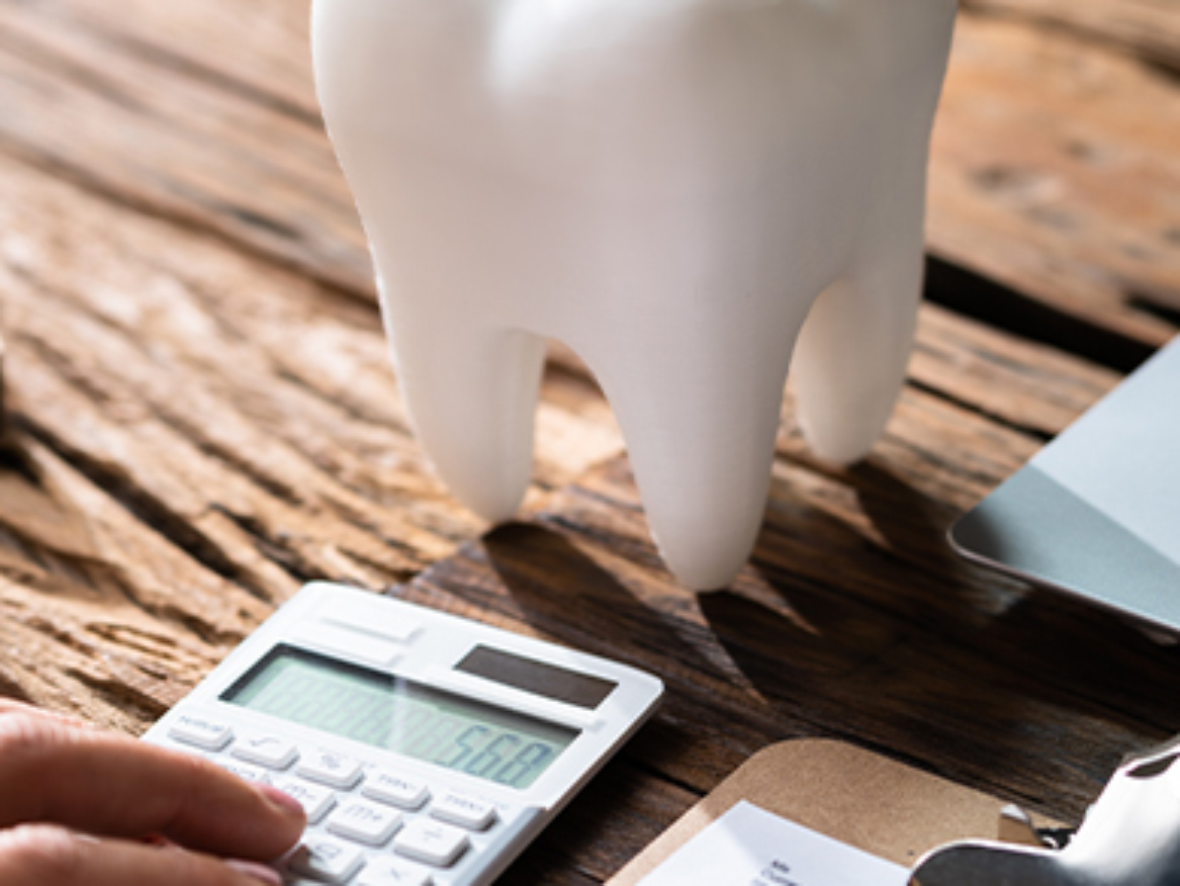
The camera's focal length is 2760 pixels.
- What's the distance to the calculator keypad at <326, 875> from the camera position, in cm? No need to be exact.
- The calculator keypad at <326, 875> sits about 42 centimeters away.
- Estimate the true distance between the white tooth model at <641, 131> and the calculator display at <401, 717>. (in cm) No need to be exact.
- Straight line: 10 centimeters.
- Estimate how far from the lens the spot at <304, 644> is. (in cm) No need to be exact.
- Depth: 48 centimeters.
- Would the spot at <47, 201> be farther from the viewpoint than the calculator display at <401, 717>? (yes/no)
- Yes
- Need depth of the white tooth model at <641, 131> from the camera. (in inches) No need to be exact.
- Estimated at 17 inches.
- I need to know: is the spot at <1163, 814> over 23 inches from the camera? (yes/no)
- No
